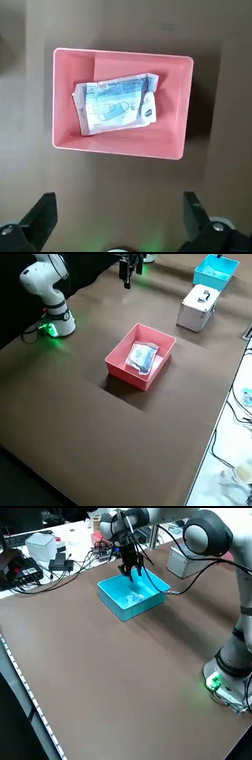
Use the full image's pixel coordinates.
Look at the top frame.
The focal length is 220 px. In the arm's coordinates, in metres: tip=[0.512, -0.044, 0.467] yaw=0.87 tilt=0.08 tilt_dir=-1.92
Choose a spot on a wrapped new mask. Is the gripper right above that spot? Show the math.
Wrapped new mask: pixel (115, 104)
Spot straight below the gripper: (143, 115)
Error right in the image ≈ -0.074 m
Error up in the image ≈ 0.028 m
Image right, in the arm's axes = (cos(yaw), sin(yaw)) = (cos(0.87), sin(0.87)) = (0.645, 0.764)
Image up, in the arm's axes = (-sin(yaw), cos(yaw)) = (-0.764, 0.645)
Move = error right × image right + error up × image up = -0.074 × (0.645, 0.764) + 0.028 × (-0.764, 0.645) = (-0.069, -0.038) m
Target = tip + move = (0.512, -0.044) + (-0.069, -0.038) = (0.443, -0.082) m
Length of the move = √((-0.069)² + (-0.038)²) = 0.079 m
Lined up (within 0.02 m)? 0.079 ≥ 0.02, so no
